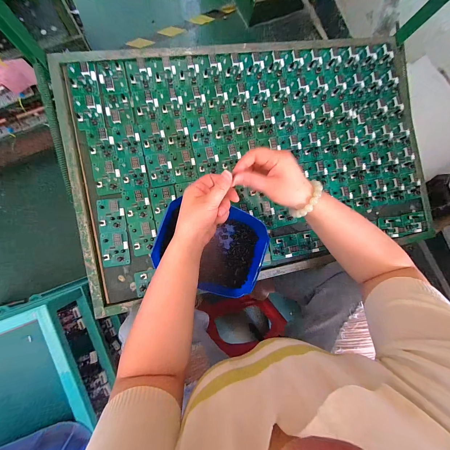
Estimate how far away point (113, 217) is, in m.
0.435
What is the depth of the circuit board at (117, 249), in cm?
43.7
